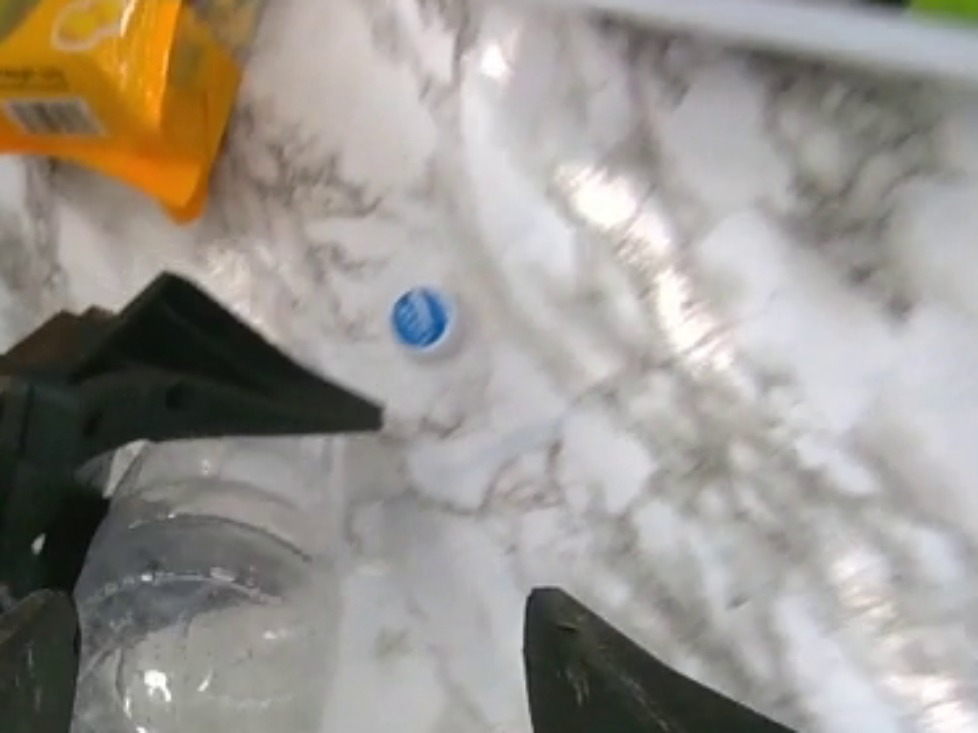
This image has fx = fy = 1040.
> Hooking the orange foil snack packet at pixel <98, 38> and towing it leftward across the picture would take it which way, away from the centre or toward the centre?
away from the centre
> If the robot turns its camera a little to the left, does the orange foil snack packet at pixel <98, 38> move toward the middle of the view?
yes
